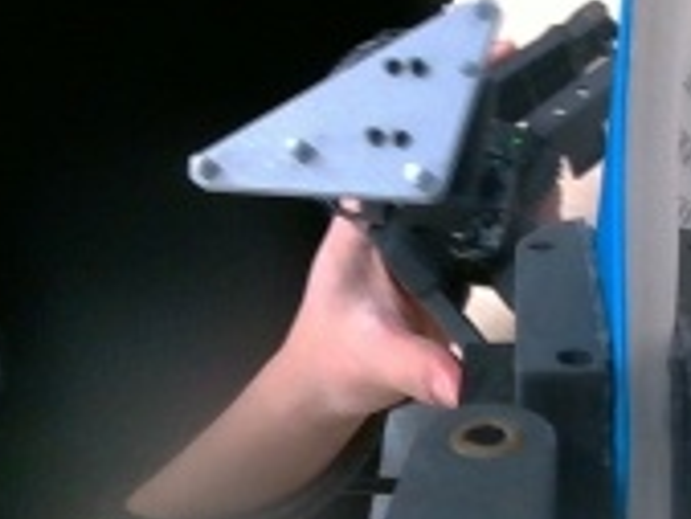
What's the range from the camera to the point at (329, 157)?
246 millimetres

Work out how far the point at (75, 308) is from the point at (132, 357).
102 millimetres

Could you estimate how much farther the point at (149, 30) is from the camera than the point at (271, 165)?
934 millimetres

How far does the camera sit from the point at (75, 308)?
1266 millimetres

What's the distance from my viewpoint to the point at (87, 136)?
1208 millimetres

